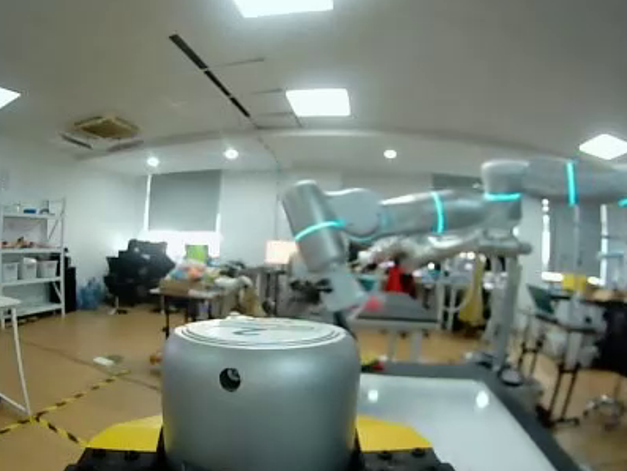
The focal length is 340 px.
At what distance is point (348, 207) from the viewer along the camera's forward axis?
75.0cm

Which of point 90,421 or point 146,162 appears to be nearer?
point 90,421

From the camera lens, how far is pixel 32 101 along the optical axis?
243.0 centimetres

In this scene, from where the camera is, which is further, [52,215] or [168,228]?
[168,228]

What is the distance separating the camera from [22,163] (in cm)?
334.4

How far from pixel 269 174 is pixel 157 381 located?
12.574 feet

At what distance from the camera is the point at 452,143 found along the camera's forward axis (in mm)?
3957

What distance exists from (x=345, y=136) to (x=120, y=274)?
4.17 metres

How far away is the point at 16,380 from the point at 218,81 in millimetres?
3136

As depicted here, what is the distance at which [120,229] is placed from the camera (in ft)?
17.48

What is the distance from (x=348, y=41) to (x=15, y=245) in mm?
4500

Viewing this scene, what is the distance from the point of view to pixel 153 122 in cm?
367.6

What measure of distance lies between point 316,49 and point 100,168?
4.41 m

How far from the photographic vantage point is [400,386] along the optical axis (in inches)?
27.38

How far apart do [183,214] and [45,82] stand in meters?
3.42

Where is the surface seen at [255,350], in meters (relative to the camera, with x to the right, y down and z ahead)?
(-0.012, 0.024, 0.068)

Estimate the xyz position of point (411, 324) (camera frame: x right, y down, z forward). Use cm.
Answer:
(51.6, 44.6, 164.2)

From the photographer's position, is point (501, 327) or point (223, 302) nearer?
point (501, 327)

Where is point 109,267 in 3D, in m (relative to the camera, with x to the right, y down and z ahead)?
(-3.470, 0.488, 4.963)

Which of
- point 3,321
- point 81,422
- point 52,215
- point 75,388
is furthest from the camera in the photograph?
point 52,215

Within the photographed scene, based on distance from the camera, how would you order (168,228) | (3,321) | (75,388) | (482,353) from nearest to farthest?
(75,388)
(482,353)
(3,321)
(168,228)

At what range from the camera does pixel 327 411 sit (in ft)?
0.23

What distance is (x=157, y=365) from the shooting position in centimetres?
254.2
